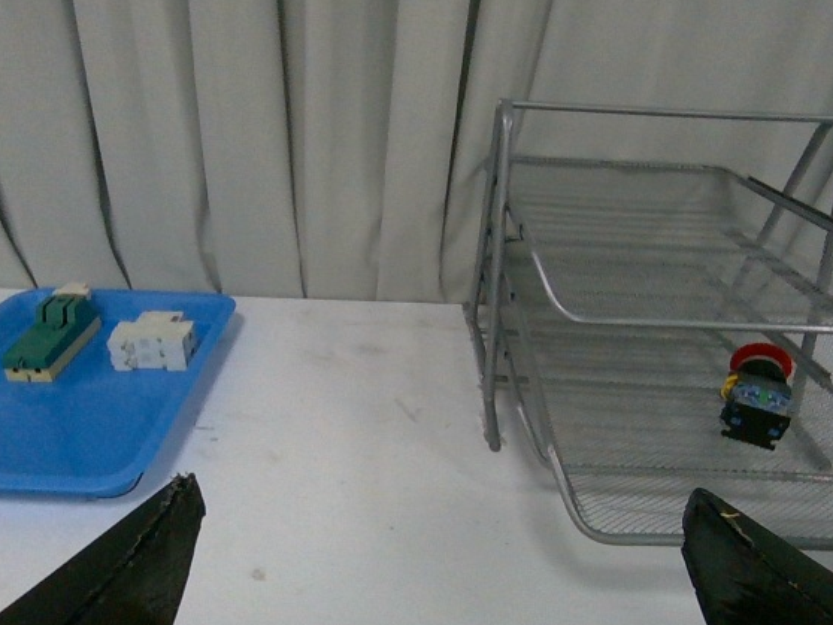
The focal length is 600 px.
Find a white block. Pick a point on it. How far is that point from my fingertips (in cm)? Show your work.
Where the fingertips would meet: pixel (430, 483), depth ~ 10.2 cm
White block: pixel (153, 340), depth ~ 60.5 cm
Ahead = object depth - fingertip depth = 60.5 - 10.2 = 50.3 cm
Right of the fingertips ~ -23.8 cm
Down from the fingertips ~ -3.9 cm
Straight-line distance = sqrt(ahead**2 + right**2 + down**2) = sqrt(50.3**2 + (-23.8)**2 + (-3.9)**2) = 55.8 cm
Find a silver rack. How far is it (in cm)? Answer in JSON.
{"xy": [499, 275], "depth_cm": 51.2}
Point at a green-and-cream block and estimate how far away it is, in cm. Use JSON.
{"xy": [50, 331], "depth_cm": 62.6}
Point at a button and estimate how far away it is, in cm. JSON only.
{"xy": [759, 396], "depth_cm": 38.9}
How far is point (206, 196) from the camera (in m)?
0.68
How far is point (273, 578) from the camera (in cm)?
39.3
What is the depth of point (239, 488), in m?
0.47
